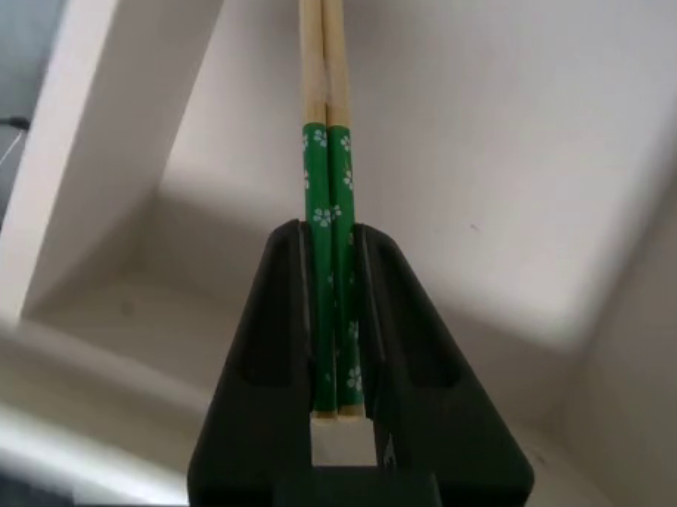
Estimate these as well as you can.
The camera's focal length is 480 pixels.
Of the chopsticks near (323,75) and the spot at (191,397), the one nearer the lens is the chopsticks near (323,75).
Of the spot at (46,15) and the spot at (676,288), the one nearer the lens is the spot at (676,288).
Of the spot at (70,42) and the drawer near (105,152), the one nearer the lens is the spot at (70,42).
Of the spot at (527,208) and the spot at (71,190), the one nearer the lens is the spot at (71,190).
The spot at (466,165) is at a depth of 336 mm.
